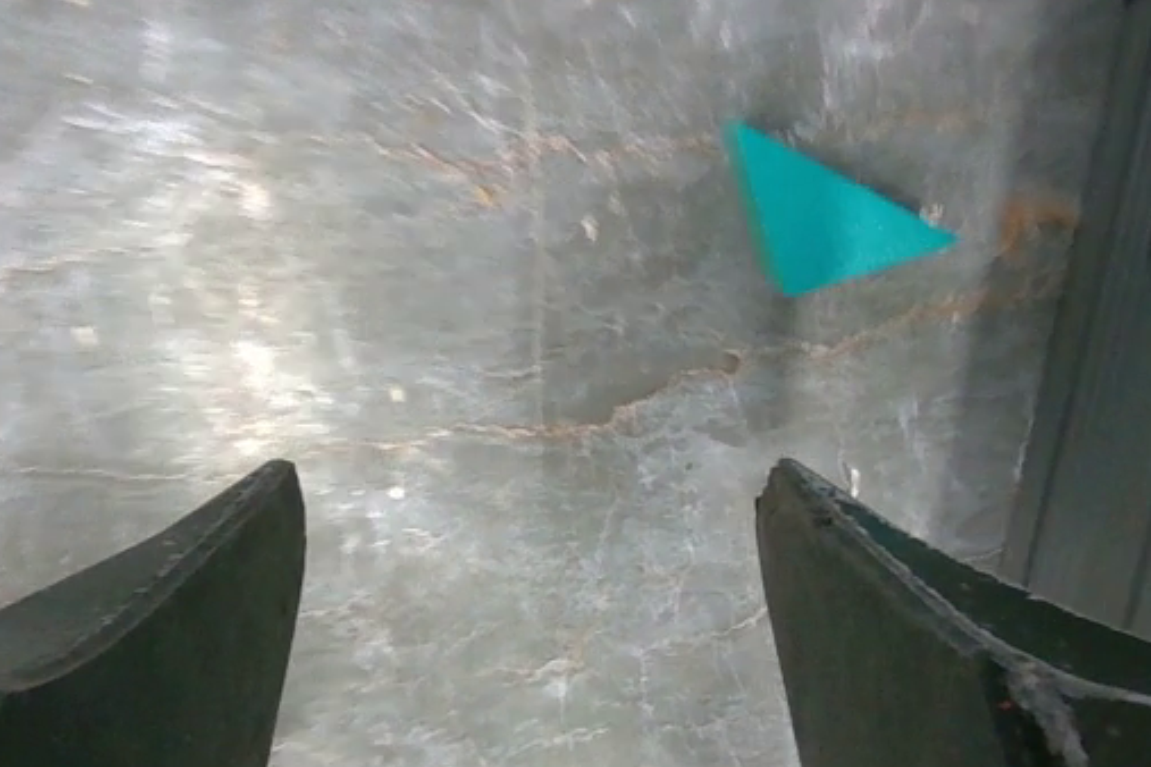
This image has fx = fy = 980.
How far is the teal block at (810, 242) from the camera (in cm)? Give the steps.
Actual span ≈ 2.4 cm
Edge pixels: (784, 293), (843, 178)
Span in the image = sqrt((843 - 784)^2 + (293 - 178)^2) = 129 px
Depth = focal length * actual span / span in the image = 980 * 2.4 / 129 = 18.2 cm
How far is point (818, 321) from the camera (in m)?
0.22
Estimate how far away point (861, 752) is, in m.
0.10
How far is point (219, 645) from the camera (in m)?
0.11
